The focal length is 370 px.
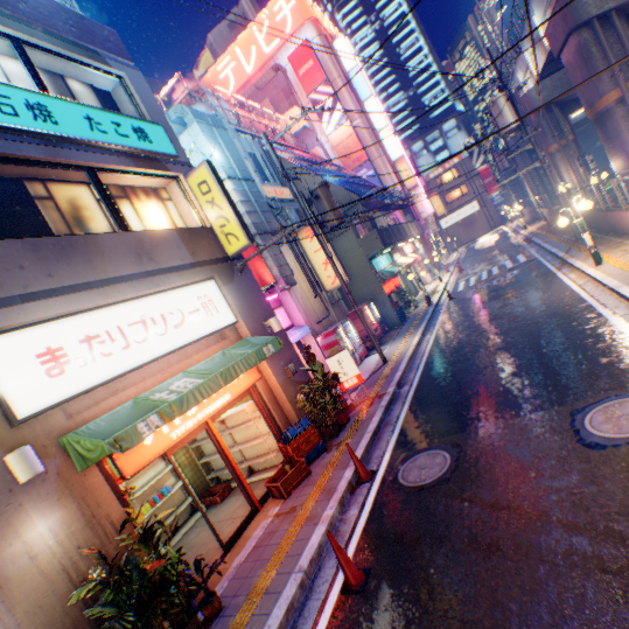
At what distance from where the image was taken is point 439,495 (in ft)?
19.4

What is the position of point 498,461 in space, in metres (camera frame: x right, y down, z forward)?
(3.01, 2.41, 5.96)

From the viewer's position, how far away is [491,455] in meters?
6.20

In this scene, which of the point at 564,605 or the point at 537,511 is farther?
the point at 537,511

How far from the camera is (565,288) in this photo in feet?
41.9

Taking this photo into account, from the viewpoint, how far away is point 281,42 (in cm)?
4136

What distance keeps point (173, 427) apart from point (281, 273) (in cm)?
937

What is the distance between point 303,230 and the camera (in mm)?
18401

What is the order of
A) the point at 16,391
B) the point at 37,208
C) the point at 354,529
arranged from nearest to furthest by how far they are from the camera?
the point at 16,391 < the point at 354,529 < the point at 37,208

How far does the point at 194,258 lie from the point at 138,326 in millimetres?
2687

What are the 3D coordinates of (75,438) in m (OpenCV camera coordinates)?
(-3.53, 1.84, 5.42)

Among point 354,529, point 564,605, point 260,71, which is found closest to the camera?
point 564,605

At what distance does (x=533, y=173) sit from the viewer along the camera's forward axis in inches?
1846

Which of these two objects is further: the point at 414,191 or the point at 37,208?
the point at 414,191

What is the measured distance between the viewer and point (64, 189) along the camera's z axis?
8.11 metres

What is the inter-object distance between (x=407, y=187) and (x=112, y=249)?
3878 cm

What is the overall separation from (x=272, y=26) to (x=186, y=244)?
42.8m

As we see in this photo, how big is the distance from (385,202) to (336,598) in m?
25.3

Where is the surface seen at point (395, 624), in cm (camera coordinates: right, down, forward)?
(94, 361, 413)

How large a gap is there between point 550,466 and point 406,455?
2.87 meters

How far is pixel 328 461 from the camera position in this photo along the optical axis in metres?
8.77

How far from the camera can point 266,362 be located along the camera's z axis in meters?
10.0

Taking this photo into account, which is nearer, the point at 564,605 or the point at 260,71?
the point at 564,605
